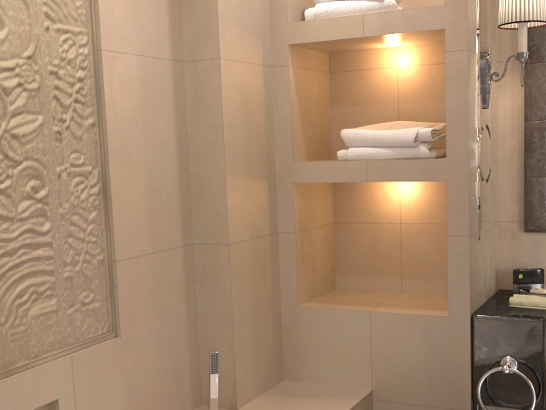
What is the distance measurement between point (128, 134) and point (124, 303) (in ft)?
1.74

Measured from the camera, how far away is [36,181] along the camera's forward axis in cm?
212

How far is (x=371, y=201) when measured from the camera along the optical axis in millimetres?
3184

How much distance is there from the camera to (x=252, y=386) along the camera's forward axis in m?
2.80

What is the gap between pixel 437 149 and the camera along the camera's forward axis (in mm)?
2873

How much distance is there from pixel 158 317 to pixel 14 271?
24.6 inches

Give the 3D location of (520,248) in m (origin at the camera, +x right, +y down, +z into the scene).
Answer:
(1.01, 0.18, 3.02)

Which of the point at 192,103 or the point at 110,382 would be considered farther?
the point at 192,103

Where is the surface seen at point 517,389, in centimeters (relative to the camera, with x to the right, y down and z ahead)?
(86, 65, 259)

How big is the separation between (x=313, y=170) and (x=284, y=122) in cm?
22

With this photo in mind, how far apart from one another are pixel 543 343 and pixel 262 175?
1.18m

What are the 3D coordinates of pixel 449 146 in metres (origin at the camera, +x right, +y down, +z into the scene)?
(0.62, -0.21, 2.63)

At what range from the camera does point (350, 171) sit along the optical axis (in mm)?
2816

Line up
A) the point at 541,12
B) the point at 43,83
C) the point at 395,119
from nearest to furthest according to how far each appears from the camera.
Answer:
the point at 43,83 < the point at 541,12 < the point at 395,119

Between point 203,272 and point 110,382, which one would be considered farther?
point 203,272

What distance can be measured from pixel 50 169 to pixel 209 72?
718 mm

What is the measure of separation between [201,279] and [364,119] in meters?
1.00

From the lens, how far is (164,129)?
2583 millimetres

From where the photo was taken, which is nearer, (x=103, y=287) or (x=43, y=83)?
(x=43, y=83)

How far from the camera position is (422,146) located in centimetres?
273

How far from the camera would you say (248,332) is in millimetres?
2775

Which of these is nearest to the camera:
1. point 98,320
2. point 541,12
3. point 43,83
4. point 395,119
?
point 43,83

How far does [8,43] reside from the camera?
2.03 m
